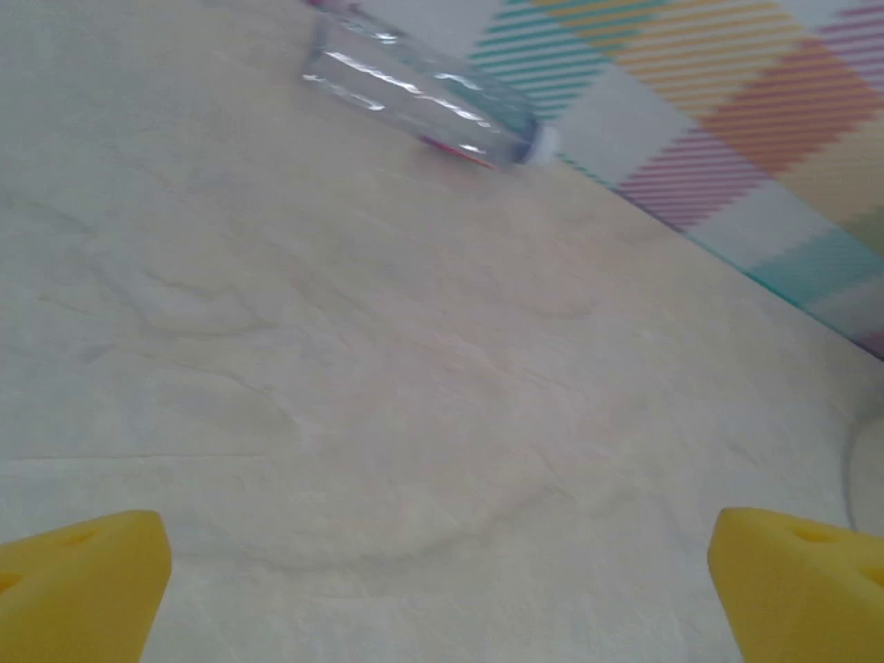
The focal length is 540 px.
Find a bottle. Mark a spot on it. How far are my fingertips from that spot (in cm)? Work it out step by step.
Where the fingertips would meet: pixel (438, 538), depth ≈ 9.3 cm
Bottle: pixel (363, 61), depth ≈ 34.4 cm
Forward = object depth − fingertip depth = 34.4 − 9.3 = 25.1 cm
Right of the fingertips ≈ -4.6 cm
Down from the fingertips ≈ -20.9 cm
Straight-line distance = √(forward² + right² + down²) = √(25.1² + (-4.6)² + (-20.9)²) = 33.0 cm
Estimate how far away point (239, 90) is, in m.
0.33
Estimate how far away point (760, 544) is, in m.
0.08
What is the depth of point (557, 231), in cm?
41.8
